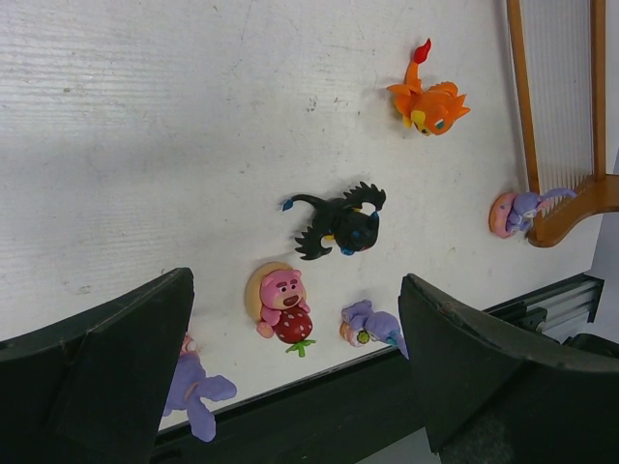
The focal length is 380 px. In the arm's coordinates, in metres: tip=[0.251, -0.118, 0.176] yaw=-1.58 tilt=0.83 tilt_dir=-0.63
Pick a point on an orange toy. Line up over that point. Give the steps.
Orange toy: at (432, 108)
Where the gripper would land: (184, 212)
Offset right in the picture ≈ 0.201 m
Offset up in the picture ≈ 0.081 m
Picture right, in the arm's axes = (cos(yaw), sin(yaw)) = (cos(-1.58), sin(-1.58)) = (-0.009, -1.000)
Picture up, in the arm's axes = (-sin(yaw), cos(yaw)) = (1.000, -0.009)
Move = offset right × picture right + offset up × picture up = 0.201 × (-0.009, -1.000) + 0.081 × (1.000, -0.009) = (0.079, -0.202) m
Goal = tip + move = (0.251, -0.118) + (0.079, -0.202) = (0.330, -0.320) m
Distance to move = √(0.079² + (-0.202)²) = 0.217 m
Lined up already (within 0.02 m)? 0.217 ≥ 0.02, so no
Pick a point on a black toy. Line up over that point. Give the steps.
Black toy: at (338, 219)
Where the gripper would land: (184, 212)
Offset right in the picture ≈ 0.120 m
Offset up in the picture ≈ -0.012 m
Picture right, in the arm's axes = (cos(yaw), sin(yaw)) = (cos(-1.58), sin(-1.58)) = (-0.009, -1.000)
Picture up, in the arm's axes = (-sin(yaw), cos(yaw)) = (1.000, -0.009)
Move = offset right × picture right + offset up × picture up = 0.120 × (-0.009, -1.000) + (-0.012) × (1.000, -0.009) = (-0.013, -0.120) m
Goal = tip + move = (0.251, -0.118) + (-0.013, -0.120) = (0.238, -0.238) m
Distance to move = √((-0.013)² + (-0.120)²) = 0.121 m
Lined up already (within 0.02 m)? 0.121 ≥ 0.02, so no
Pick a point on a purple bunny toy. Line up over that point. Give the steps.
Purple bunny toy: at (191, 386)
Where the gripper would land: (184, 212)
Offset right in the picture ≈ -0.016 m
Offset up in the picture ≈ -0.111 m
Picture right, in the arm's axes = (cos(yaw), sin(yaw)) = (cos(-1.58), sin(-1.58)) = (-0.009, -1.000)
Picture up, in the arm's axes = (-sin(yaw), cos(yaw)) = (1.000, -0.009)
Move = offset right × picture right + offset up × picture up = -0.016 × (-0.009, -1.000) + (-0.111) × (1.000, -0.009) = (-0.111, 0.017) m
Goal = tip + move = (0.251, -0.118) + (-0.111, 0.017) = (0.140, -0.101) m
Distance to move = √((-0.111)² + 0.017²) = 0.112 m
Lined up already (within 0.02 m)? 0.112 ≥ 0.02, so no
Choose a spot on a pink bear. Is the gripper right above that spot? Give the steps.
Pink bear: at (282, 290)
Where the gripper would land: (184, 212)
Offset right in the picture ≈ 0.067 m
Offset up in the picture ≈ -0.064 m
Picture right, in the arm's axes = (cos(yaw), sin(yaw)) = (cos(-1.58), sin(-1.58)) = (-0.009, -1.000)
Picture up, in the arm's axes = (-sin(yaw), cos(yaw)) = (1.000, -0.009)
Move = offset right × picture right + offset up × picture up = 0.067 × (-0.009, -1.000) + (-0.064) × (1.000, -0.009) = (-0.065, -0.066) m
Goal = tip + move = (0.251, -0.118) + (-0.065, -0.066) = (0.186, -0.184) m
Distance to move = √((-0.065)² + (-0.066)²) = 0.093 m
Lined up (within 0.02 m)? 0.093 ≥ 0.02, so no
